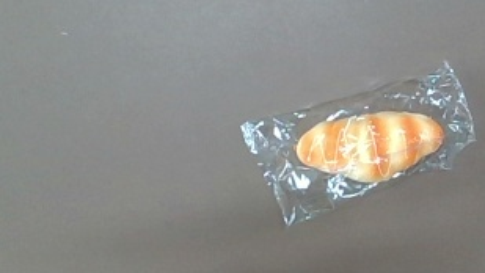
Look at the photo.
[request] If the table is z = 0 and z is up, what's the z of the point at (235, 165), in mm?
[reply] 0 millimetres
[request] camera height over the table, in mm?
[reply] 574 millimetres
